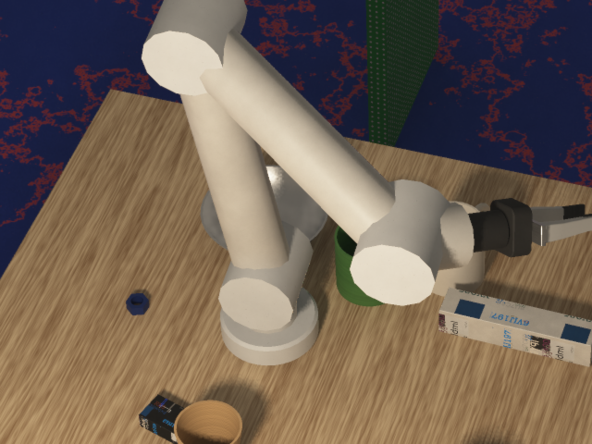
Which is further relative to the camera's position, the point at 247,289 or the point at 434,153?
the point at 434,153

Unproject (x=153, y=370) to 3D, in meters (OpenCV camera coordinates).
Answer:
(-0.179, 0.186, 2.844)

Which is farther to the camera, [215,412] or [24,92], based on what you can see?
[24,92]

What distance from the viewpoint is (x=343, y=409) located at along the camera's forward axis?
2.788 m

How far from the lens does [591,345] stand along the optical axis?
279.2cm

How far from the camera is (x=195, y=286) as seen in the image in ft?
9.652

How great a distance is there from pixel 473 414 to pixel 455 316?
13.6 cm

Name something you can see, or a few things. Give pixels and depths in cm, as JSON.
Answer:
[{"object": "nut", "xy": [137, 300], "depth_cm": 292.1}]

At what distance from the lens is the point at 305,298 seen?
2.872 m

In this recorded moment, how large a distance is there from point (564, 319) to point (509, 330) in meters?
0.070

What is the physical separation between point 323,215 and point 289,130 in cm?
50.4

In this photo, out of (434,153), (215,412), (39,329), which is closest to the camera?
(215,412)

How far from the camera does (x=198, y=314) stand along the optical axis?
9.540ft

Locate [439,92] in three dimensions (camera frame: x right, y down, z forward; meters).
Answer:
(0.289, -0.261, 4.562)

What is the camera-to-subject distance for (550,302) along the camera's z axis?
2897 mm

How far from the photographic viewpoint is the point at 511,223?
252.2 centimetres

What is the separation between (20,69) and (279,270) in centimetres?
201.2

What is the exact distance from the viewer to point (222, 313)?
286.2 centimetres
